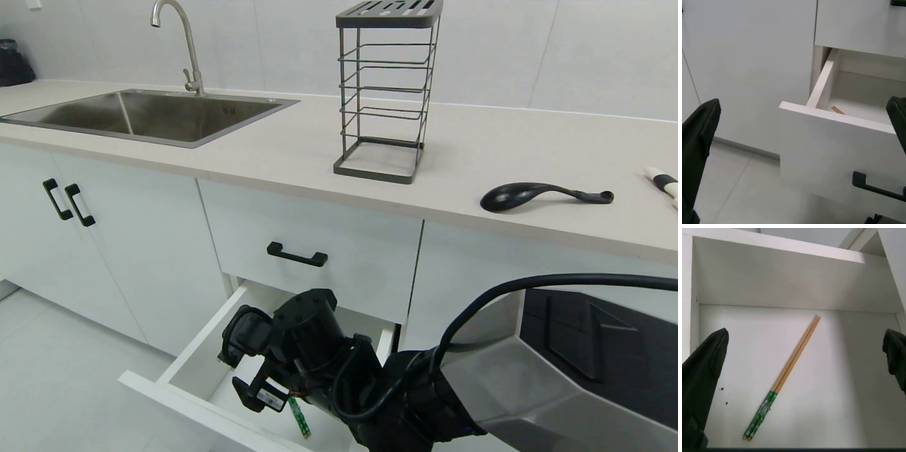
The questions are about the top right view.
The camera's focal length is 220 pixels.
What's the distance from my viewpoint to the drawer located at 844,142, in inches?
13.2 in
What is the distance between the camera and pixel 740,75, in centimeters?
61.0 cm
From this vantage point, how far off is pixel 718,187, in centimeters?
77.8 cm
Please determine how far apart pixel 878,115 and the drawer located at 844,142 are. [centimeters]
29.0 cm
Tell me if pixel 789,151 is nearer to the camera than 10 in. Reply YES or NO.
NO
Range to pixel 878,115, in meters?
0.583 m
